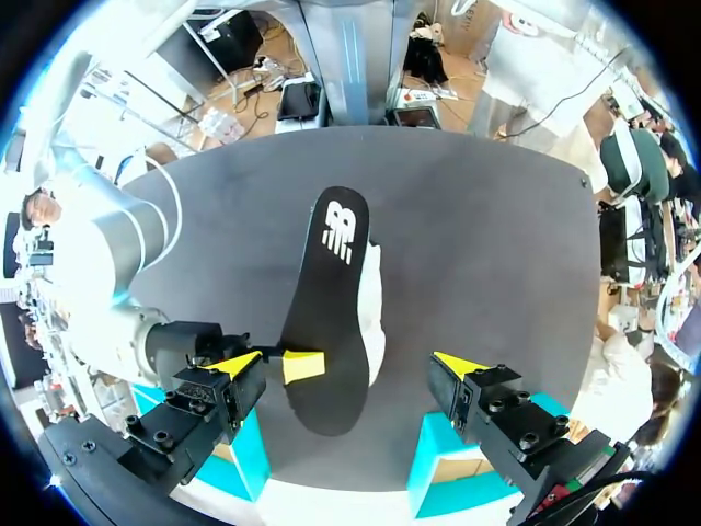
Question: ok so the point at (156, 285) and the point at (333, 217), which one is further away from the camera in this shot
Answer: the point at (156, 285)

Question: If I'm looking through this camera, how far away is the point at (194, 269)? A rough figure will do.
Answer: 48 centimeters

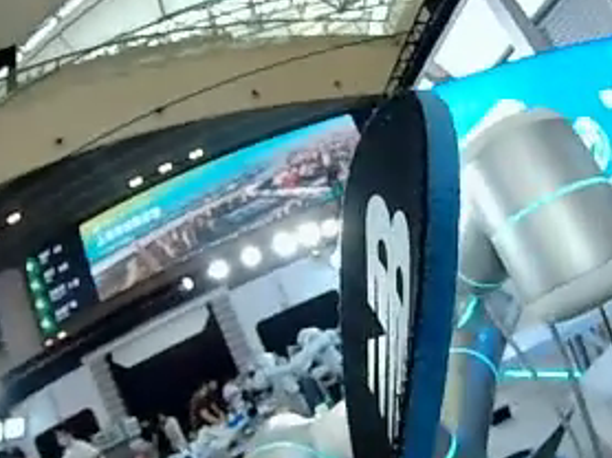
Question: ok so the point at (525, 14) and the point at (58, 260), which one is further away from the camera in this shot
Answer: the point at (58, 260)

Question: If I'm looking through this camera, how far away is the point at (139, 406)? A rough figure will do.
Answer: 625 centimeters

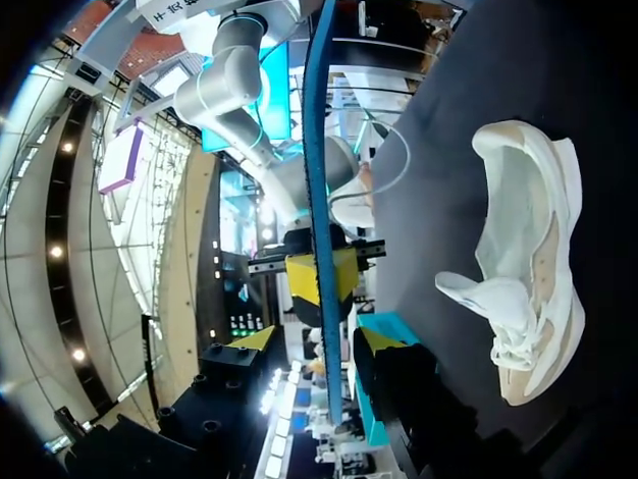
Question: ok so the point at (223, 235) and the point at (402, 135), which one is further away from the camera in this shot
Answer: the point at (223, 235)

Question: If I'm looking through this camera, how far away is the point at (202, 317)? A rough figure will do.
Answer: 563 centimeters

